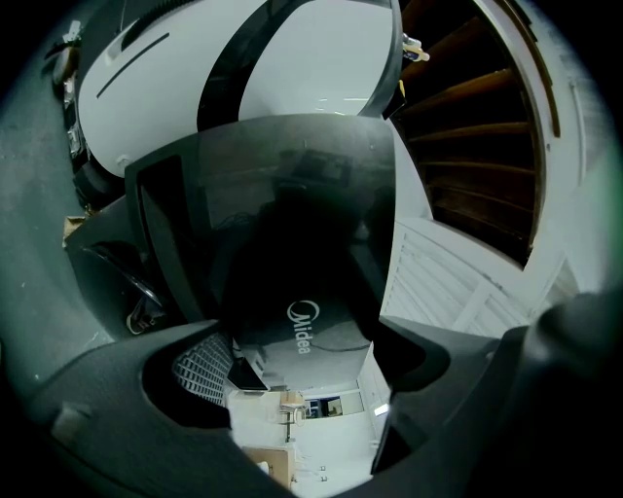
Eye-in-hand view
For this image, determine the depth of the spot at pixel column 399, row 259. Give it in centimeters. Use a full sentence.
The spot at pixel column 399, row 259 lies at roughly 269.4 centimeters from the camera.
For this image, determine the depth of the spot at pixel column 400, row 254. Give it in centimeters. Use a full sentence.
The spot at pixel column 400, row 254 lies at roughly 265.4 centimeters from the camera.
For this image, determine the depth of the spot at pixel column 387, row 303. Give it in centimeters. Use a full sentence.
The spot at pixel column 387, row 303 lies at roughly 316.6 centimeters from the camera.
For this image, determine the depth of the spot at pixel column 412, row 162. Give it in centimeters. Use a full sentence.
The spot at pixel column 412, row 162 lies at roughly 132.8 centimeters from the camera.
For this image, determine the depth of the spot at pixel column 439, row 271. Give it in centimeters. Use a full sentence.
The spot at pixel column 439, row 271 lies at roughly 168.0 centimeters from the camera.
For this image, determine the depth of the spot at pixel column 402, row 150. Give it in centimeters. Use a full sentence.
The spot at pixel column 402, row 150 lies at roughly 127.2 centimeters from the camera.
